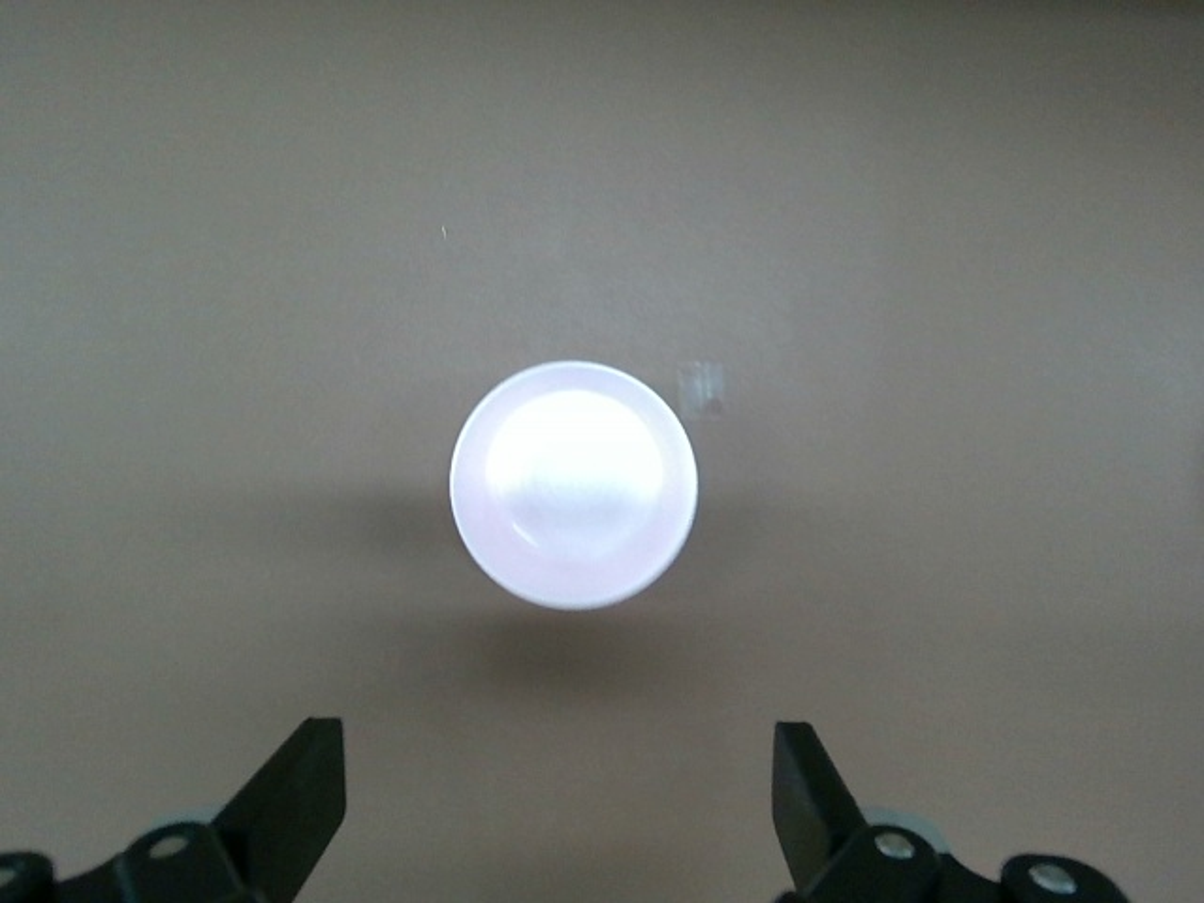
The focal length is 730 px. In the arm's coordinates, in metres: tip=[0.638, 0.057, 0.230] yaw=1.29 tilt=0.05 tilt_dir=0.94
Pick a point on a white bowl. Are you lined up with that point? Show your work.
White bowl: at (574, 475)
Going straight down, the gripper lands at: (570, 530)
Gap right in the image ≈ 0.003 m
Gap up in the image ≈ 0.030 m
Image right, in the arm's axes = (cos(yaw), sin(yaw)) = (cos(1.29), sin(1.29)) = (0.277, 0.961)
Image up, in the arm's axes = (-sin(yaw), cos(yaw)) = (-0.961, 0.277)
Move = gap right × image right + gap up × image up = 0.003 × (0.277, 0.961) + 0.030 × (-0.961, 0.277) = (-0.028, 0.011) m
New position = tip + move = (0.638, 0.057) + (-0.028, 0.011) = (0.610, 0.068) m
Length of the move = √((-0.028)² + 0.011²) = 0.030 m
Lined up (within 0.02 m)? 0.030 ≥ 0.02, so no
